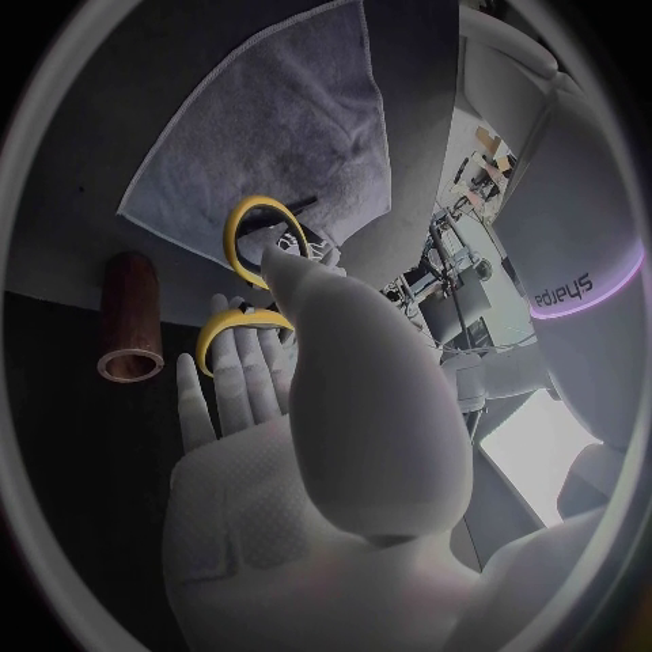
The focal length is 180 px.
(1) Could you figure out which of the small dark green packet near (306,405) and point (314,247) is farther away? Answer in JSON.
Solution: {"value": null}
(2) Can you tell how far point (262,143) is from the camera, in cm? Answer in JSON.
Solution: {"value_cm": 15}
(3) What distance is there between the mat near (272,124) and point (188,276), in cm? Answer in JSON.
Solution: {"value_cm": 21}
